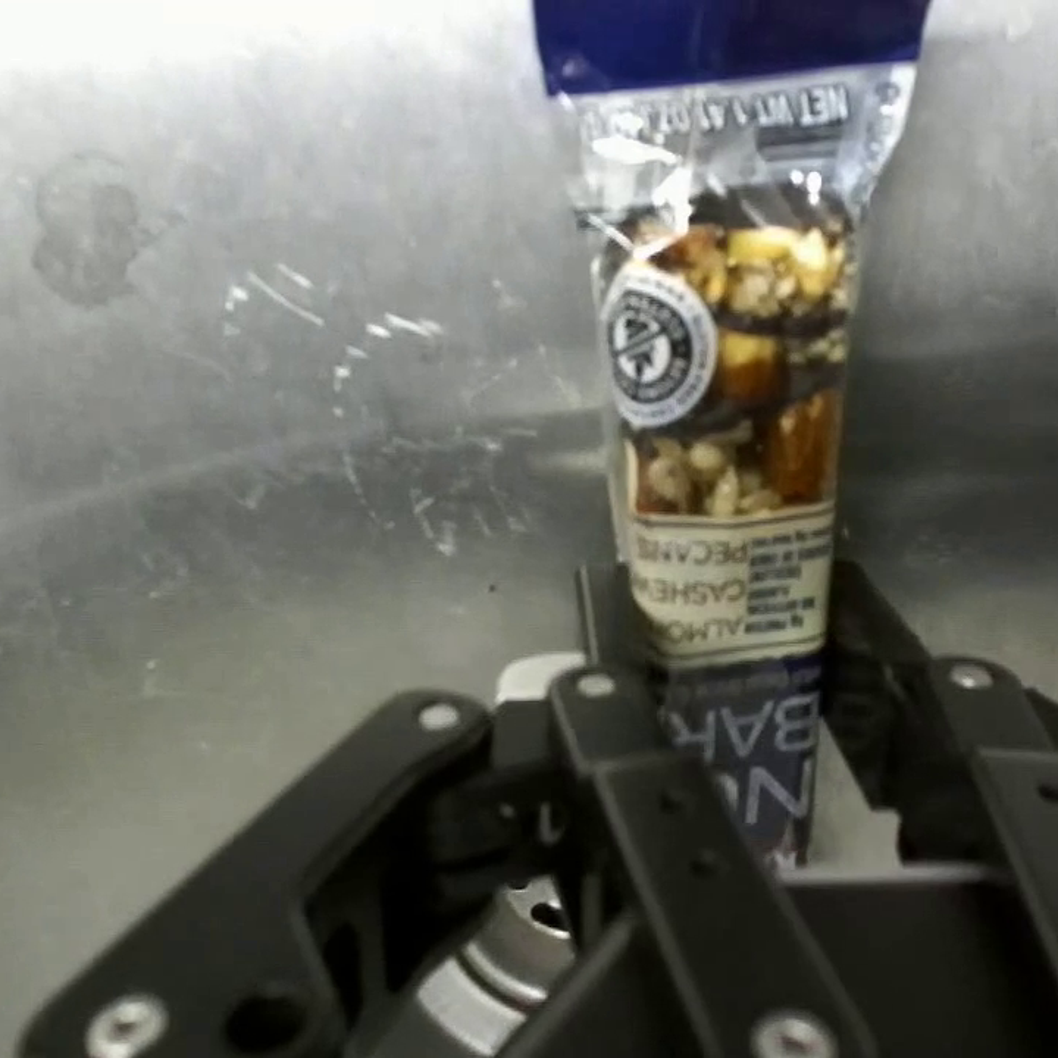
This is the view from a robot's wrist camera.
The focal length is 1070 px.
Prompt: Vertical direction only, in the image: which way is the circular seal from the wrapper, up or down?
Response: down

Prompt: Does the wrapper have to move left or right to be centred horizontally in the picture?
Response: left

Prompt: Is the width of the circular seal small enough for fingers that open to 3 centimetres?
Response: yes

